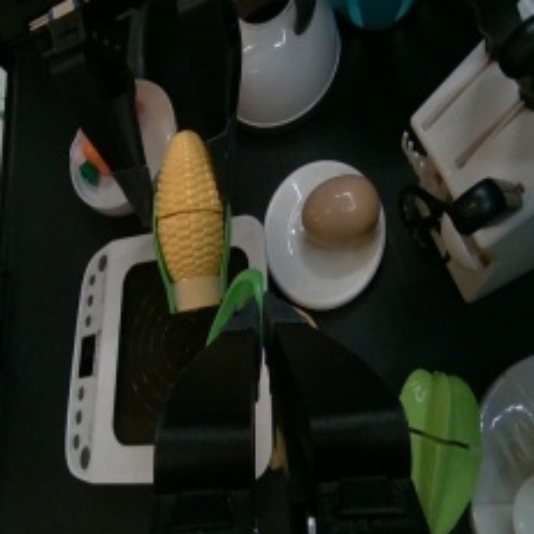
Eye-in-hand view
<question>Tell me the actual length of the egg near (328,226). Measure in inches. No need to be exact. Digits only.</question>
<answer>2</answer>
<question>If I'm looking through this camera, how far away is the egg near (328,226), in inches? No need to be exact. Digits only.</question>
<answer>11</answer>
